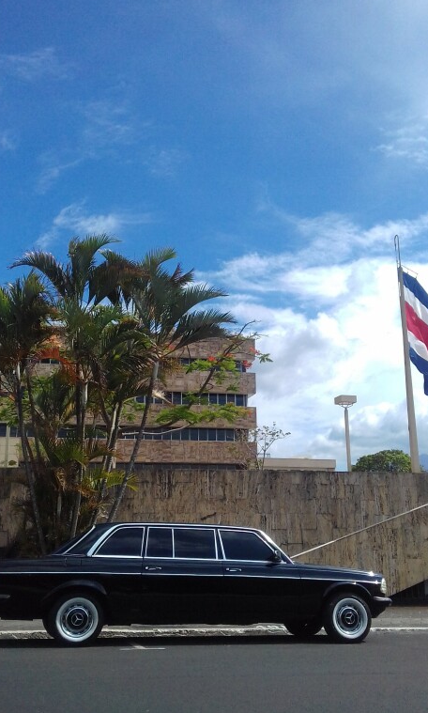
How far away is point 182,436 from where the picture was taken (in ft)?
165

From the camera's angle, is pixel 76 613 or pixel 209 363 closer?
pixel 76 613

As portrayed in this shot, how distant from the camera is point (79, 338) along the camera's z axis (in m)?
13.1

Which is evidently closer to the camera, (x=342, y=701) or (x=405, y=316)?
(x=342, y=701)

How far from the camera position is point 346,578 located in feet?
32.3

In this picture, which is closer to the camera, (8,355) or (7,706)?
(7,706)

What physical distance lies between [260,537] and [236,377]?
14975 millimetres

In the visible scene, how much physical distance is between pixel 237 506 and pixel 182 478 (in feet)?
4.22

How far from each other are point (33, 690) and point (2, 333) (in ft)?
26.1

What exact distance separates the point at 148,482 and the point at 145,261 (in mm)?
4534

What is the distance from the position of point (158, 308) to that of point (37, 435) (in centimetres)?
331

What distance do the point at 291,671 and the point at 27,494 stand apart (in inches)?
323

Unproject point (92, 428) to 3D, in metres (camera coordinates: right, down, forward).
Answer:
(-2.31, 1.37, 14.51)

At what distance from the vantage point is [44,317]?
43.9 feet

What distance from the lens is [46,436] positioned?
14.1m

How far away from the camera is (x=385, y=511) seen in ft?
53.9

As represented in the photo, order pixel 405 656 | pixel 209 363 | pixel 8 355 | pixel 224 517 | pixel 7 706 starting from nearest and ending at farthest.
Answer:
1. pixel 7 706
2. pixel 405 656
3. pixel 8 355
4. pixel 224 517
5. pixel 209 363

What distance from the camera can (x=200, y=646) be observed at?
9.56 metres

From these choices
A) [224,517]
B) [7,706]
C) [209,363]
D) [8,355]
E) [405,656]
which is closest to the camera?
[7,706]

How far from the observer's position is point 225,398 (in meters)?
50.7

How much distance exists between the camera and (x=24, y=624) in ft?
37.5

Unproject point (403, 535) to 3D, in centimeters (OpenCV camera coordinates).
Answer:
(376, 357, 1519)

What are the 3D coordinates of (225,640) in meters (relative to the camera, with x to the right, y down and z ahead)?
(0.16, 3.82, 10.27)
